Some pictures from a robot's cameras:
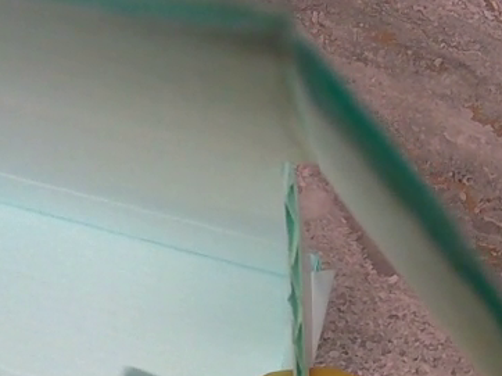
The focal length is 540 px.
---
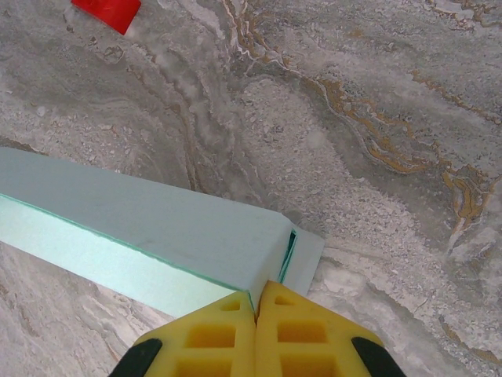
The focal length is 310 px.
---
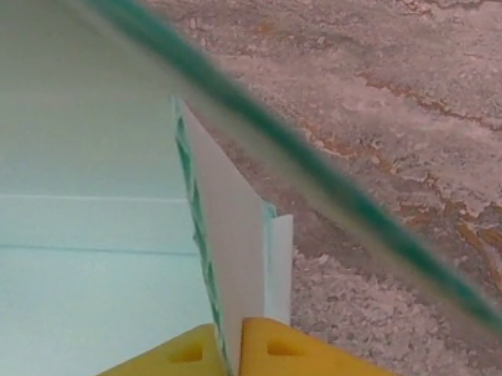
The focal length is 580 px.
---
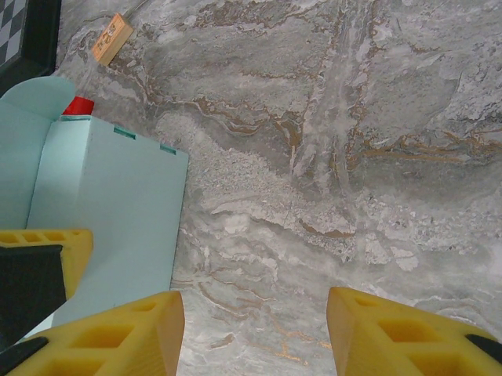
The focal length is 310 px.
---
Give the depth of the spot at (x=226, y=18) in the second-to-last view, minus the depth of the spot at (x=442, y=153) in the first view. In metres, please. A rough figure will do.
0.04

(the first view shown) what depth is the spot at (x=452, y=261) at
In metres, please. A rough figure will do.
0.19

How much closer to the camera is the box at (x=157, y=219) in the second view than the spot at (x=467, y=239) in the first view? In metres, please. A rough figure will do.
0.08

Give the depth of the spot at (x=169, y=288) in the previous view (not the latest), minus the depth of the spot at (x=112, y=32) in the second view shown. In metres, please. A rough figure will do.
-0.08

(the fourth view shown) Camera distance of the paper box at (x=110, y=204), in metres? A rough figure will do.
0.22

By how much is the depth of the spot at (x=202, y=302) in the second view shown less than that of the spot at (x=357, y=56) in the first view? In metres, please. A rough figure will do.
0.12

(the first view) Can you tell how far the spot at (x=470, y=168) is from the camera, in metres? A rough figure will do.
0.19

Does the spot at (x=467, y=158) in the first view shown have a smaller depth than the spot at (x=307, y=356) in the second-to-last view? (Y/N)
N.

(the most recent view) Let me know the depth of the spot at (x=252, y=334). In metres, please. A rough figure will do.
0.23

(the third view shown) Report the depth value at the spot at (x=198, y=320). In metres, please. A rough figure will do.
0.18

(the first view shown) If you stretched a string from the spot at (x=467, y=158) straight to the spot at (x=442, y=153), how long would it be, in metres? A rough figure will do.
0.01

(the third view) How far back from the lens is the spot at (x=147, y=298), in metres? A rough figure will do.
0.19

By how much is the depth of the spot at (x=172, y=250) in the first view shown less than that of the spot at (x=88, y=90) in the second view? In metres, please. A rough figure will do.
0.08

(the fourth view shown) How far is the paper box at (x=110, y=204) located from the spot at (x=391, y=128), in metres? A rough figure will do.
0.20

